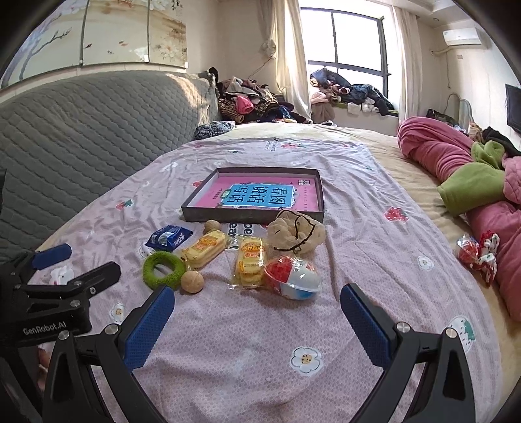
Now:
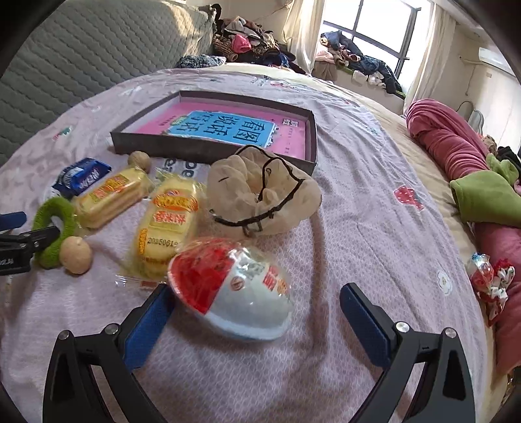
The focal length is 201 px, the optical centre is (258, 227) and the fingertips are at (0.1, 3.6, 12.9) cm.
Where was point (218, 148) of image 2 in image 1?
[263, 213]
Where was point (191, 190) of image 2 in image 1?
[259, 242]
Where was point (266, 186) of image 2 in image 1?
[298, 231]
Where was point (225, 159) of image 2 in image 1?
[274, 221]
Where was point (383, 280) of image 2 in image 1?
[373, 268]
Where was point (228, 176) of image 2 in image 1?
[279, 230]
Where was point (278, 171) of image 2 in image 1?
[303, 223]
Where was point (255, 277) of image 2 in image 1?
[303, 265]
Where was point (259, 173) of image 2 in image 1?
[293, 225]
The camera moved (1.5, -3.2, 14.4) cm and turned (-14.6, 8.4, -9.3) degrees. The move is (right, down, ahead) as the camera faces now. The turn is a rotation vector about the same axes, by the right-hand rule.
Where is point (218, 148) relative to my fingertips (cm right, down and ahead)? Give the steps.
Same point in image 1: (263, 213)
Lens distortion: too large to triangulate
Estimated depth ≈ 21.7 cm
Right of the camera ≈ -4.6 cm
Down from the camera ≈ -9.2 cm
Offset = (right, down, depth) - fingertips = (-4.6, -9.2, 21.7) - (0.1, 3.6, 12.9) = (-4.7, -12.8, 8.8) cm
Between the fingers? no
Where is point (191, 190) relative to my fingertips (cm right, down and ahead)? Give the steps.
Same point in image 1: (259, 242)
Lens distortion: too large to triangulate
Estimated depth ≈ 15.3 cm
Right of the camera ≈ -5.4 cm
Down from the camera ≈ -3.0 cm
Offset = (right, down, depth) - fingertips = (-5.4, -3.0, 15.3) - (0.1, 3.6, 12.9) = (-5.5, -6.6, 2.4) cm
Between the fingers? no
